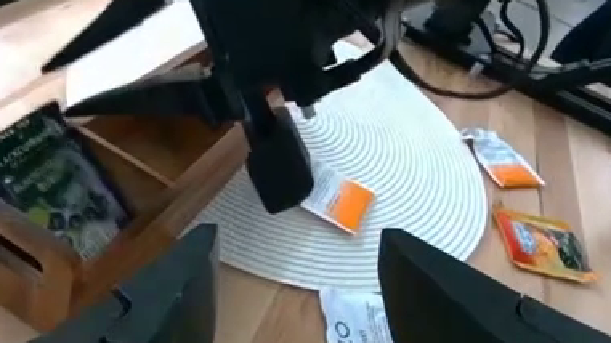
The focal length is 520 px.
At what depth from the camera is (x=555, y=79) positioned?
0.677m

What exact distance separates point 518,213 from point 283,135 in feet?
0.997

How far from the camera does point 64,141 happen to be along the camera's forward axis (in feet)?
0.850

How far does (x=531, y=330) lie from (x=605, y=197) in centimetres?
55.7

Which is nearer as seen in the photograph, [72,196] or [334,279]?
[72,196]

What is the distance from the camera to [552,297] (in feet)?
1.327

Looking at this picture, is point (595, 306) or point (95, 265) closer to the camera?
point (95, 265)

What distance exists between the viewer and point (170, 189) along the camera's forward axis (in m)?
0.274

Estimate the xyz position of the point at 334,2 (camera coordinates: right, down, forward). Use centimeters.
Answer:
(1.2, -7.4, 22.9)

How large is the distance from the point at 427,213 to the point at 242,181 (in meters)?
0.153

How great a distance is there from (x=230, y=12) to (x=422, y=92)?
0.412m

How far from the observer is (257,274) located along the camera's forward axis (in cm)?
31.8

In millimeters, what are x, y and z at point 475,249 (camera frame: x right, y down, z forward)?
(130, 60, 415)

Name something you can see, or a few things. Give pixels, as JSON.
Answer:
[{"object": "wooden tray", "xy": [76, 247]}]

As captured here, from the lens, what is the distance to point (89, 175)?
26.4cm

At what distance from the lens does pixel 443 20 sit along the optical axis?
69.2 cm

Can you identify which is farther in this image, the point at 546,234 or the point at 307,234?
the point at 546,234

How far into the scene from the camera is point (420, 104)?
0.560m
